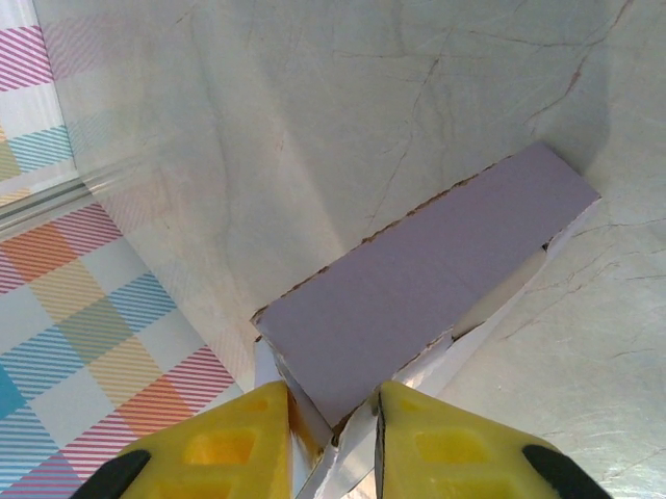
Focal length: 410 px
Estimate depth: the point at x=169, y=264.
about 0.604 metres
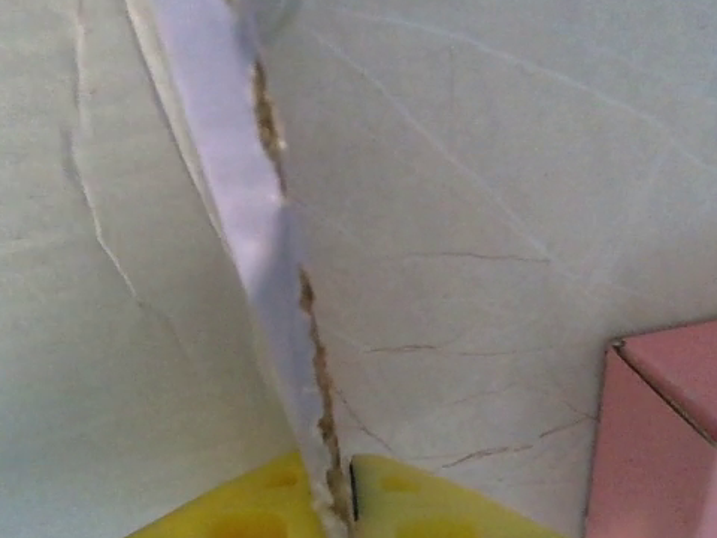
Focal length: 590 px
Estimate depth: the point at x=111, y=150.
about 0.075 metres
